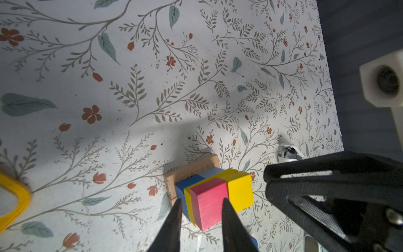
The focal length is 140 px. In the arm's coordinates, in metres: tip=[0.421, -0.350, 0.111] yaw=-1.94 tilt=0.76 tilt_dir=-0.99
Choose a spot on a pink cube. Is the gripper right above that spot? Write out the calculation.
Pink cube: pixel (208, 200)
Going straight down, the gripper lands at: (167, 182)
Gap right in the picture ≈ 0.018 m
Gap up in the picture ≈ -0.004 m
Picture right, in the arm's axes = (cos(yaw), sin(yaw)) = (cos(-1.94), sin(-1.94)) = (-0.361, -0.933)
Picture up, in the arm's axes = (-sin(yaw), cos(yaw)) = (0.933, -0.361)
Move = gap right × picture right + gap up × picture up = 0.018 × (-0.361, -0.933) + (-0.004) × (0.933, -0.361) = (-0.010, -0.015) m
Goal = tip + move = (0.421, -0.350) + (-0.010, -0.015) = (0.411, -0.365) m
Distance to move = √((-0.010)² + (-0.015)²) = 0.018 m
Lined up (within 0.02 m)? 0.018 < 0.02, so yes
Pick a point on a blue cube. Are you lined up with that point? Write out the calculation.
Blue cube: pixel (182, 183)
Going straight down, the gripper lands at: (167, 182)
Gap right in the picture ≈ 0.015 m
Gap up in the picture ≈ -0.002 m
Picture right, in the arm's axes = (cos(yaw), sin(yaw)) = (cos(-1.94), sin(-1.94)) = (-0.361, -0.933)
Picture up, in the arm's axes = (-sin(yaw), cos(yaw)) = (0.933, -0.361)
Move = gap right × picture right + gap up × picture up = 0.015 × (-0.361, -0.933) + (-0.002) × (0.933, -0.361) = (-0.007, -0.013) m
Goal = tip + move = (0.421, -0.350) + (-0.007, -0.013) = (0.414, -0.363) m
Distance to move = √((-0.007)² + (-0.013)²) = 0.015 m
Lined up (within 0.02 m)? 0.015 < 0.02, so yes
